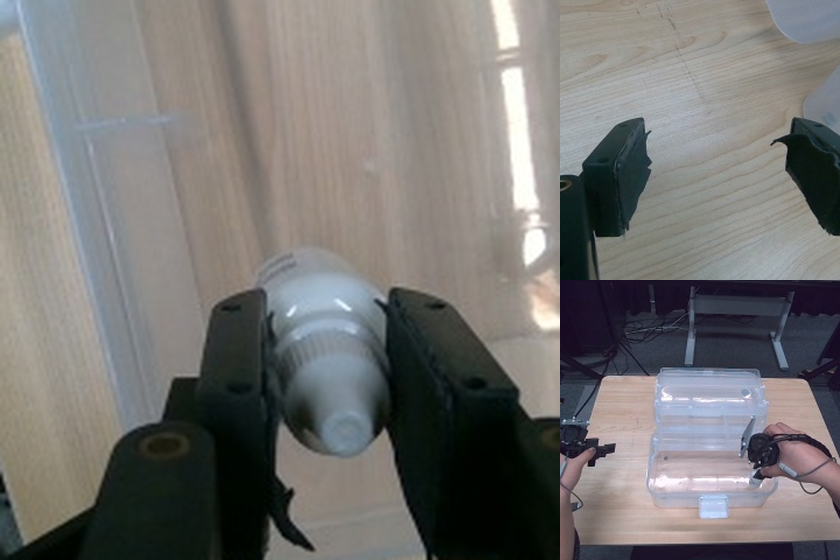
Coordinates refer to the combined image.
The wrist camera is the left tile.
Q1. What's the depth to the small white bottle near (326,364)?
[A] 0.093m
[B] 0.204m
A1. A

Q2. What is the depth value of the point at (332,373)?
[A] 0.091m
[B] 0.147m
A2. A

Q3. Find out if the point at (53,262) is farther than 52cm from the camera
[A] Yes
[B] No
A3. B

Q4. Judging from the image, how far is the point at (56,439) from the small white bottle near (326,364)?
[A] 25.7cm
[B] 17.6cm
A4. B

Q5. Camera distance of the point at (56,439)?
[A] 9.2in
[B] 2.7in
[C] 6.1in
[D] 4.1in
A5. A

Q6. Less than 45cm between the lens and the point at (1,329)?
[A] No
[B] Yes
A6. B

